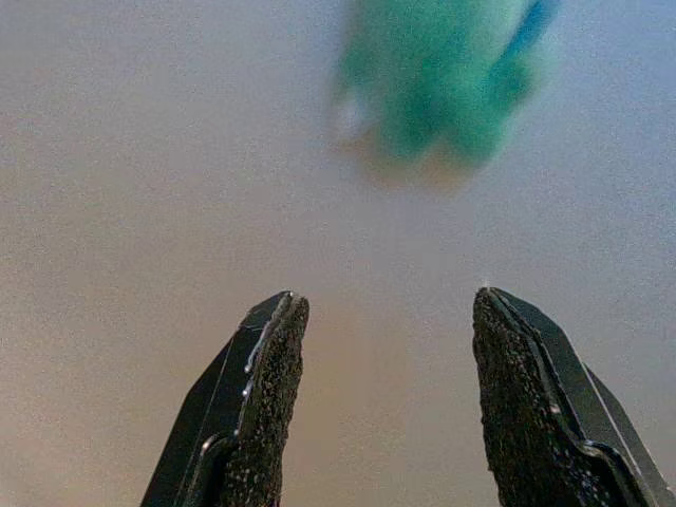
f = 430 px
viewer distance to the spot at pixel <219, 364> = 8.2 centimetres
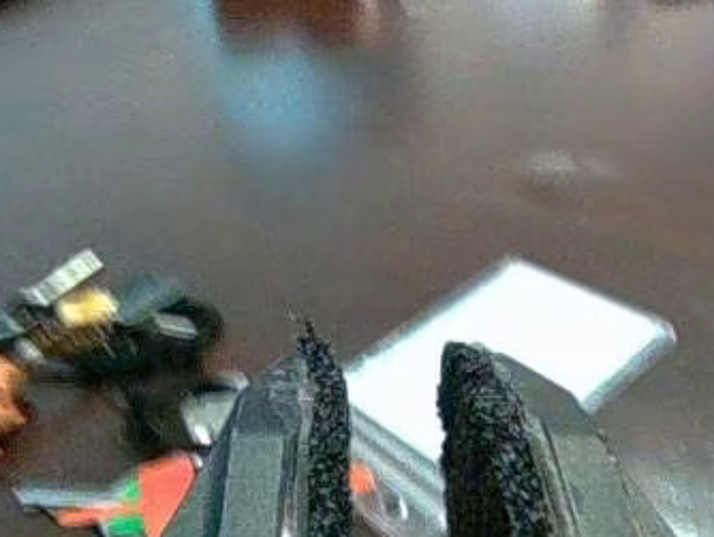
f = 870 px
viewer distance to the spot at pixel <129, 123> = 41.0 centimetres
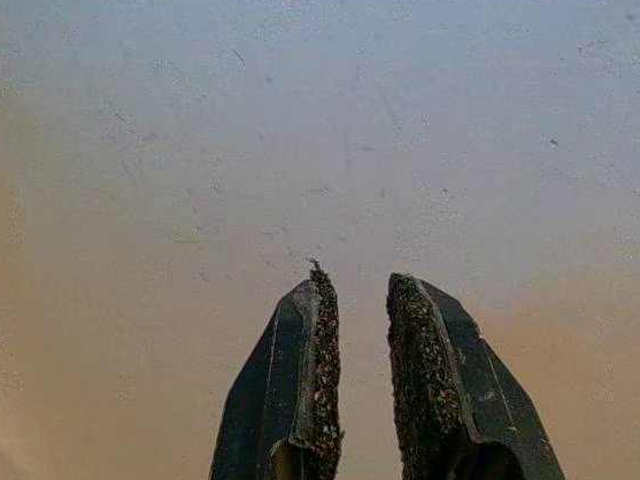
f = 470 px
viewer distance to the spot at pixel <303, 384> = 7.5 centimetres
